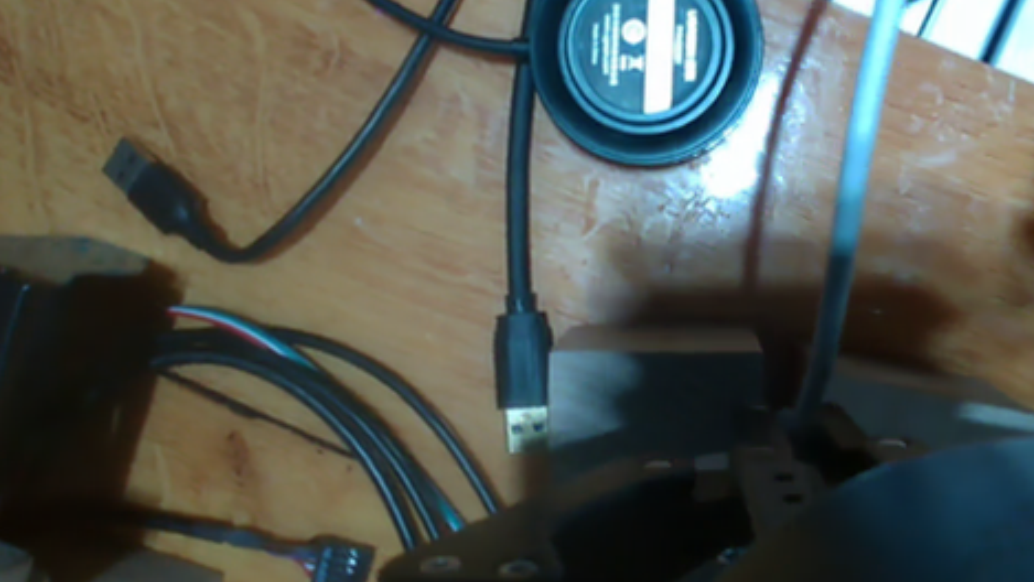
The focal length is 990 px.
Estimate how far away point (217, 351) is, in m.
0.272
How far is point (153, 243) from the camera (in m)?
0.282
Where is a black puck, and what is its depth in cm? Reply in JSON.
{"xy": [647, 29], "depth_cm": 25.1}
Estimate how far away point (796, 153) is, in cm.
27.0
